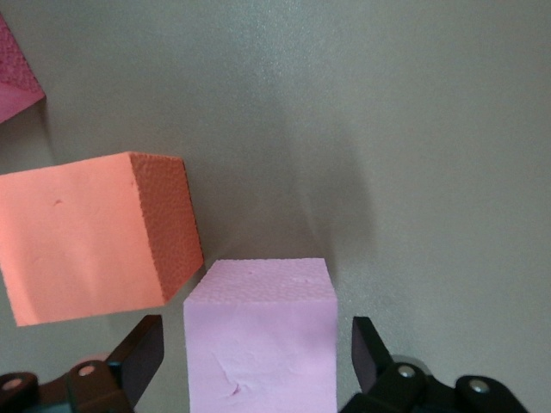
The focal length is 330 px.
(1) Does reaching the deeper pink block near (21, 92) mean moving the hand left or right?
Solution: Easy: left.
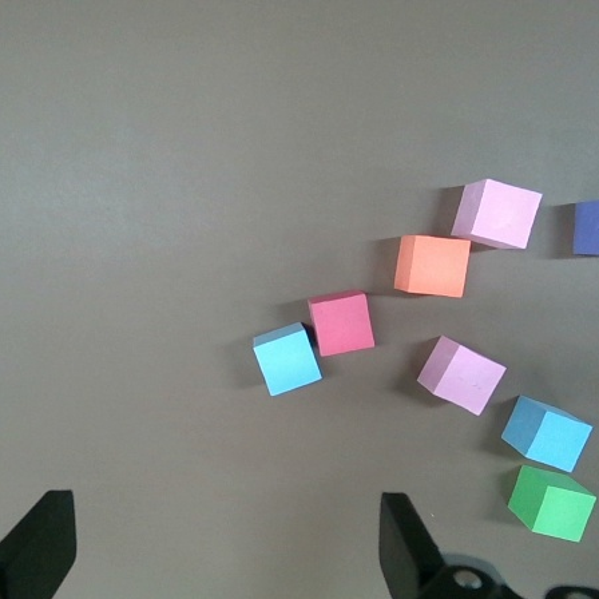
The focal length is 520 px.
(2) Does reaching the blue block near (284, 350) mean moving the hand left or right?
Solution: Easy: right.
